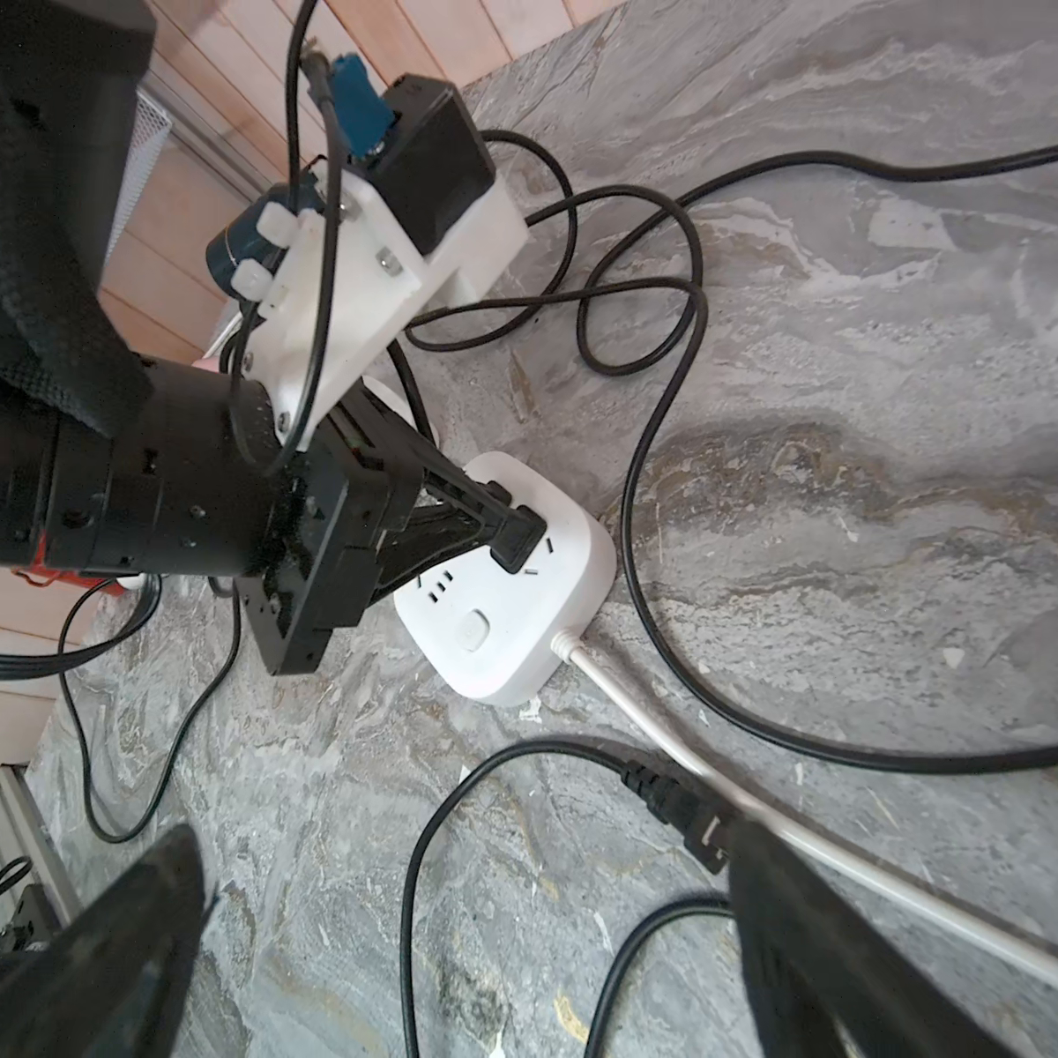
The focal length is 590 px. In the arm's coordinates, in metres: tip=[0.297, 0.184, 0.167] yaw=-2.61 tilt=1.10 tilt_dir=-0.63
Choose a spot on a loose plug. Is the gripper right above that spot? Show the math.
Loose plug: pixel (669, 805)
Where the gripper would land: (753, 863)
Error right in the picture: about -0.019 m
Error up in the picture: about 0.017 m
Picture right, in the arm's axes = (cos(yaw), sin(yaw)) = (cos(-2.61), sin(-2.61)) = (-0.862, -0.507)
Picture up, in the arm's axes = (-sin(yaw), cos(yaw)) = (0.507, -0.862)
Move = error right * picture right + error up * picture up = -0.019 * (-0.862, -0.507) + 0.017 * (0.507, -0.862) = (0.025, -0.005) m
Goal = tip + move = (0.297, 0.184) + (0.025, -0.005) = (0.322, 0.179) m
Length of the move = sqrt(0.025^2 + (-0.005)^2) = 0.025 m
Lined up (within 0.02 m)? 0.025 >= 0.02, so no
